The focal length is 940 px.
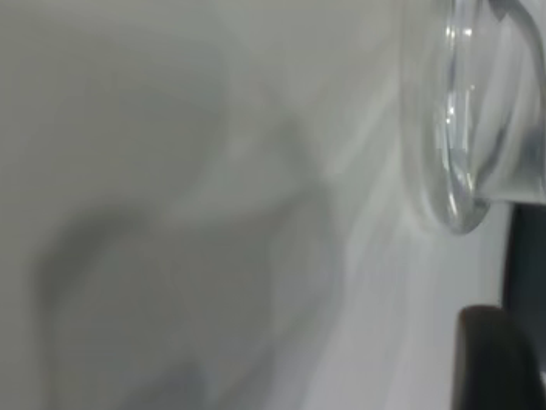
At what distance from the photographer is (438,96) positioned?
7.59 inches

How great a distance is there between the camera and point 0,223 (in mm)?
80

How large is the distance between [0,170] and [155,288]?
3.0 centimetres

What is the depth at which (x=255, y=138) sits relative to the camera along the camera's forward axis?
0.401 feet

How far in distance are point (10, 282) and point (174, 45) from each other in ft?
0.103

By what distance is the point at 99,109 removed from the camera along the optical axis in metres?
0.090

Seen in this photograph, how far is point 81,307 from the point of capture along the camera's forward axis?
3.63 inches

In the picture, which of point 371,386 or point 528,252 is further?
point 528,252

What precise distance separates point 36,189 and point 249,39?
0.137 feet

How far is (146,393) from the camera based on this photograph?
4.23 inches

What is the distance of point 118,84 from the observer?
9.2 centimetres

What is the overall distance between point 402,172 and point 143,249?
0.309ft

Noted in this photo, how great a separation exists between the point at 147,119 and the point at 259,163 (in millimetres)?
29

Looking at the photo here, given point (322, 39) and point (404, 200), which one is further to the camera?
point (404, 200)

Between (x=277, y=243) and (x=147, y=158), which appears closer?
(x=147, y=158)

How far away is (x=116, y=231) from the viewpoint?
3.76 inches

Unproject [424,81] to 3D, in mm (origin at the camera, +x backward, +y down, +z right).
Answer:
(-185, -25, 30)

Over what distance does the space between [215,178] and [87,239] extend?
0.026 m

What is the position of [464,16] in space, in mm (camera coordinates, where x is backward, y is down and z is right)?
(-197, -40, 41)

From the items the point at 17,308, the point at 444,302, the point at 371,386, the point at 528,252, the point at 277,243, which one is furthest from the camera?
the point at 528,252

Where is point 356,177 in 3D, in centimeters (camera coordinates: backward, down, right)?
(-16.1, -0.5, 1.4)

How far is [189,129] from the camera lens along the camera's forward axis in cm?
10.6

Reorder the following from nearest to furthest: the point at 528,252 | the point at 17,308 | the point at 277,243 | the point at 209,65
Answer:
the point at 17,308
the point at 209,65
the point at 277,243
the point at 528,252
